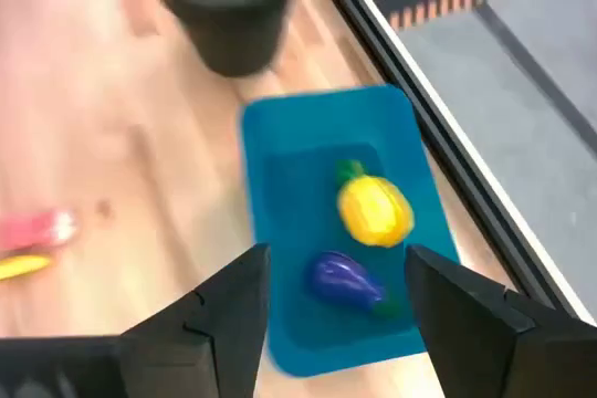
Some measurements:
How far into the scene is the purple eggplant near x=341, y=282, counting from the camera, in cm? 26.0
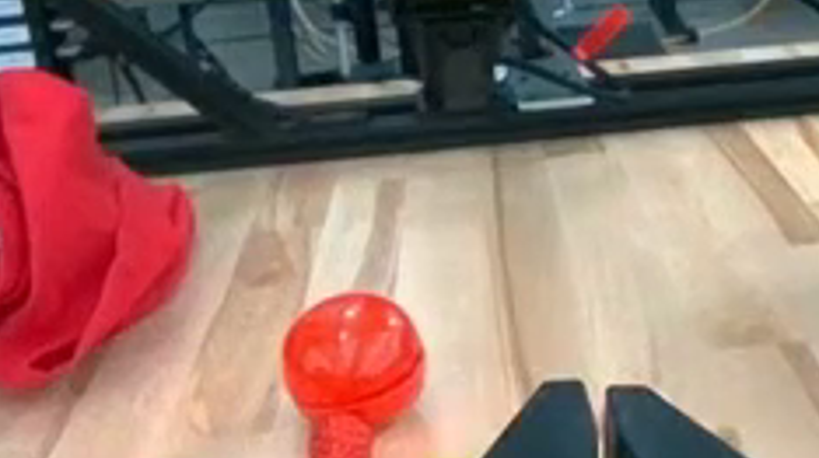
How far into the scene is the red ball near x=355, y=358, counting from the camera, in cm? 42.6
